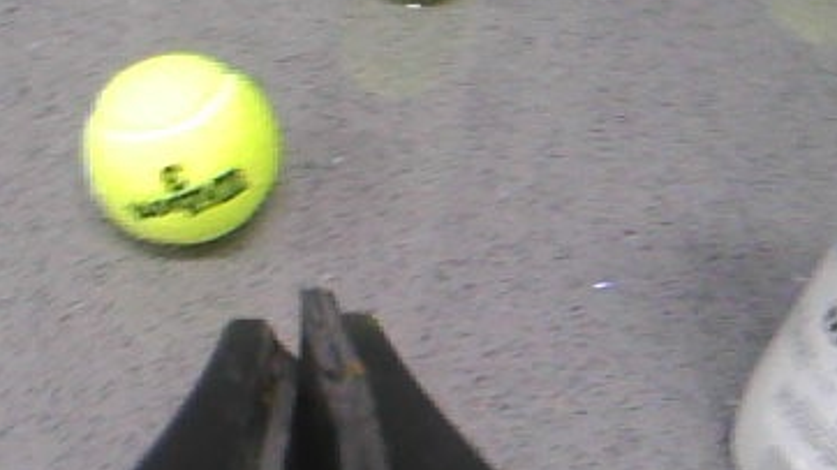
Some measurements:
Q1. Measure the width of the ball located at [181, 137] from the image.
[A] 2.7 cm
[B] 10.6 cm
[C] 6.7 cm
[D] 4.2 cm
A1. [C] 6.7 cm

